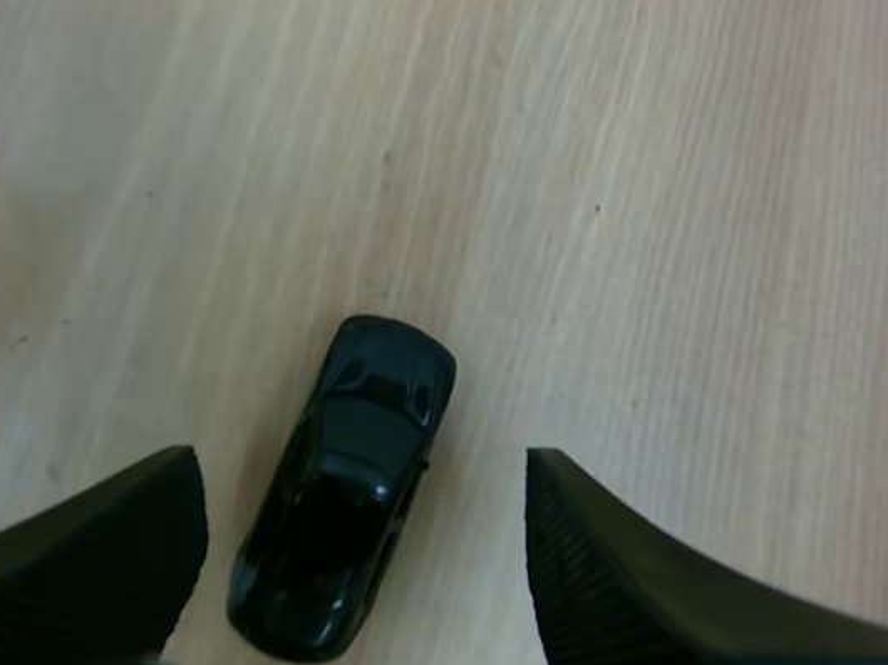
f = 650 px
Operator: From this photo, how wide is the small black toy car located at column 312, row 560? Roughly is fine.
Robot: 1 inch wide.
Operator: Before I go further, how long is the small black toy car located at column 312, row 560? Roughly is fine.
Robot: It measures roughly 3 inches.
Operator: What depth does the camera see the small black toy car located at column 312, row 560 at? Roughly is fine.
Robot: Roughly 5 inches.
